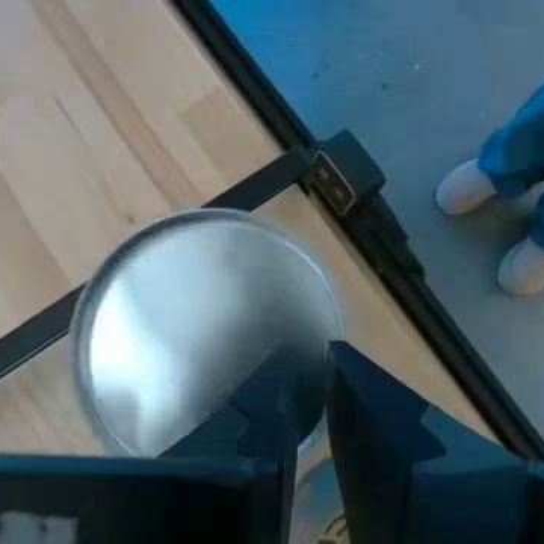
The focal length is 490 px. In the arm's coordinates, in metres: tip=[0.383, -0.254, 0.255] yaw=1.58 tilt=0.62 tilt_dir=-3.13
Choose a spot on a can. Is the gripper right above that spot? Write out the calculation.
Can: pixel (194, 340)
Where the gripper would land: (281, 395)
Error right in the image ~ -0.028 m
Error up in the image ~ 0.006 m
Image right, in the arm's axes = (cos(yaw), sin(yaw)) = (cos(1.58), sin(1.58)) = (-0.009, 1.000)
Image up, in the arm's axes = (-sin(yaw), cos(yaw)) = (-1.000, -0.009)
Move = error right * image right + error up * image up = -0.028 * (-0.009, 1.000) + 0.006 * (-1.000, -0.009) = (-0.006, -0.028) m
Target = tip + move = (0.383, -0.254) + (-0.006, -0.028) = (0.377, -0.282) m
Length of the move = sqrt((-0.006)**2 + (-0.028)**2) = 0.029 m
Lined up (within 0.02 m)? 0.029 >= 0.02, so no
